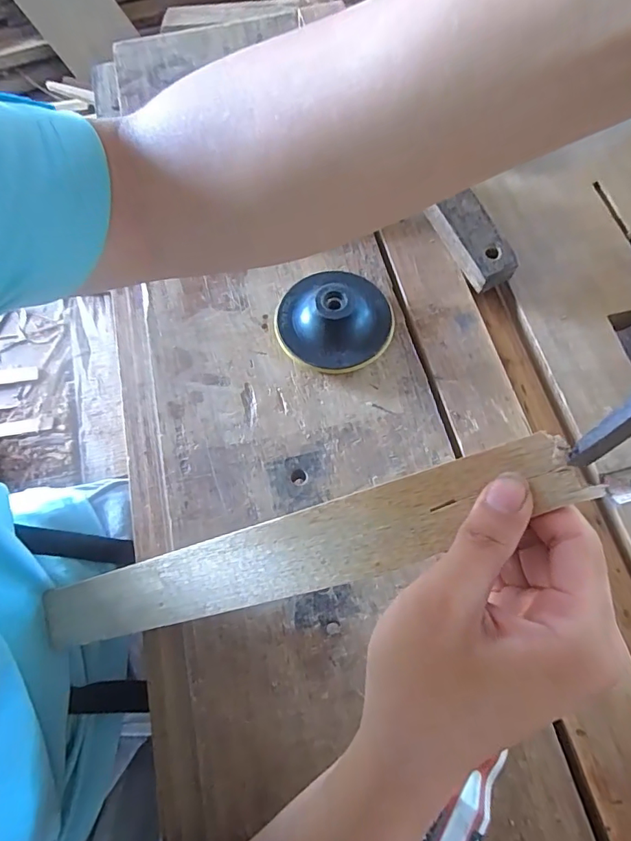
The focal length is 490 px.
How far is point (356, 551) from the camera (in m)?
0.260
